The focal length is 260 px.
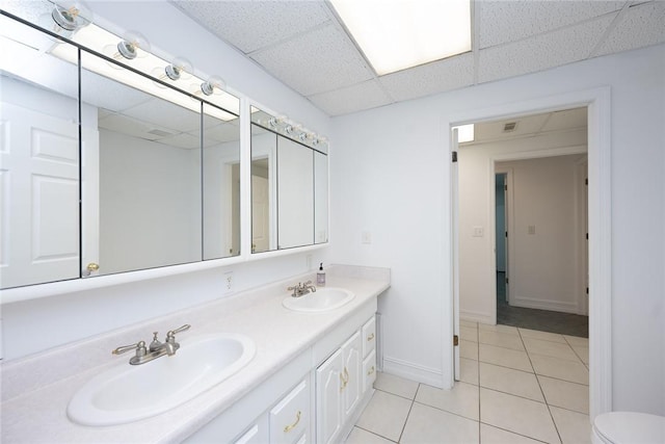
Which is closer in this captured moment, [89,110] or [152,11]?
[89,110]

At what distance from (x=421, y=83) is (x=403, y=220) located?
3.42 ft

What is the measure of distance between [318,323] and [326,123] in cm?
182

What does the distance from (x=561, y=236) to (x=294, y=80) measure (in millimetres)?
4064

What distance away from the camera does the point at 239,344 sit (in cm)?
109

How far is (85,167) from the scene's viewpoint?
0.90 m

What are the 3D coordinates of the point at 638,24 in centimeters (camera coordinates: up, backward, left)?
(101, -132, -157)

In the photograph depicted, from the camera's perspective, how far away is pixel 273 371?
949 mm

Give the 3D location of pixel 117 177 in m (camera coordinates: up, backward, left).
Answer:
(0.17, -1.00, 0.83)

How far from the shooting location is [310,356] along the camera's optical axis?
47.4 inches

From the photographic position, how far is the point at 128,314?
1053 mm

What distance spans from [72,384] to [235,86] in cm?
151

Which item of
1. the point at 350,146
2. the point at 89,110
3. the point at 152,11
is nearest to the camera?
the point at 89,110

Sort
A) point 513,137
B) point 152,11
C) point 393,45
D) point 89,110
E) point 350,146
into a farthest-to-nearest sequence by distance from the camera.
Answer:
point 513,137, point 350,146, point 393,45, point 152,11, point 89,110

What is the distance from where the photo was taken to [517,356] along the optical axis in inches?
97.3

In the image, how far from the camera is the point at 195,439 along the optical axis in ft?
2.37

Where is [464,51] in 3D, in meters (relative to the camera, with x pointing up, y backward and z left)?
(1.02, -1.54, -0.79)

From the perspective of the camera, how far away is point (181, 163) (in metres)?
1.21

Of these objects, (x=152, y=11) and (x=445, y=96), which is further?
(x=445, y=96)

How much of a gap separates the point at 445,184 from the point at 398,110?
29.4 inches

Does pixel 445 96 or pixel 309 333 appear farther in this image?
pixel 445 96

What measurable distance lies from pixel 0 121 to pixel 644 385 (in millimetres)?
3125

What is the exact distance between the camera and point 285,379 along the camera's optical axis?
1048 mm
